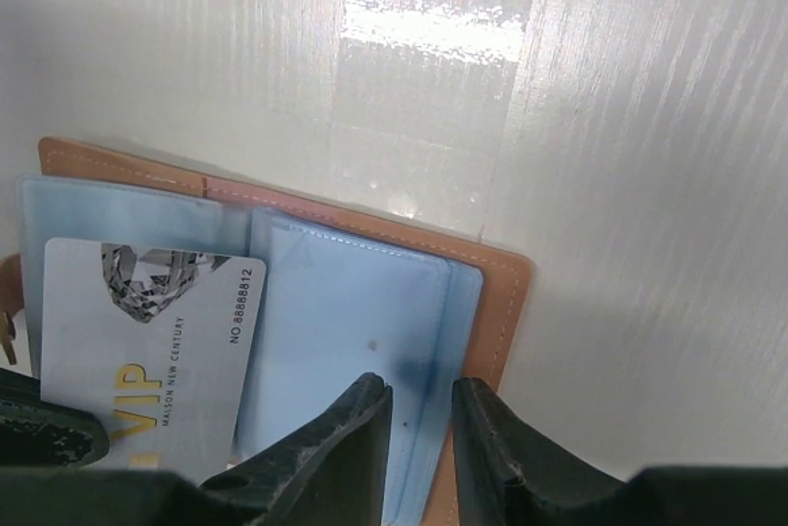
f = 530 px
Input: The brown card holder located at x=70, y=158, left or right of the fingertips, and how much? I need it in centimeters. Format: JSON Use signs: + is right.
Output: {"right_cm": -11.2}
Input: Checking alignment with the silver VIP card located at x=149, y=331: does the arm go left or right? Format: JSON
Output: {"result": "left"}
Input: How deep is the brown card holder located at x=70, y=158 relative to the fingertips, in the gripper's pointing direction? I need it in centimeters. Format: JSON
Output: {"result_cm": 6.5}
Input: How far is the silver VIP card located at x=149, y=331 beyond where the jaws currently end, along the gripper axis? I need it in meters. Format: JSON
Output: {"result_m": 0.014}
